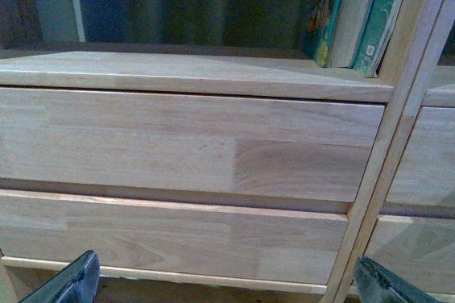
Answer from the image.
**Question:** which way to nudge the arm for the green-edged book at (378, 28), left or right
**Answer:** right

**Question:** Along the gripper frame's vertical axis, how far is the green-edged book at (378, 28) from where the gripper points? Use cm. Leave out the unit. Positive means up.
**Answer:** +5.4

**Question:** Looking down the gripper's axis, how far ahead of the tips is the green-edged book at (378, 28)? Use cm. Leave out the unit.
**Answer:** 34.8

